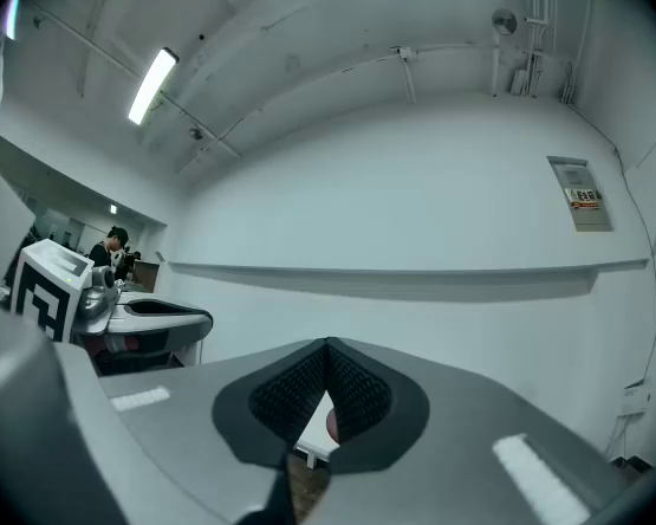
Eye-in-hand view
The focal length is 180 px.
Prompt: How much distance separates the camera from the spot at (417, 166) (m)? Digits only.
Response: 0.97

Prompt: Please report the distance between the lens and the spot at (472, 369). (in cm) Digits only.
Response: 72

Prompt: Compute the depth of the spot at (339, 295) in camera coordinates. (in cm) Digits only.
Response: 117

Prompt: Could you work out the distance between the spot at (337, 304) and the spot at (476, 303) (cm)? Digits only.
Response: 83

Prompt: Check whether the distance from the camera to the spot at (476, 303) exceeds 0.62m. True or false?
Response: true

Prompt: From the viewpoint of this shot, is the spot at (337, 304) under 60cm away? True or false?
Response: false

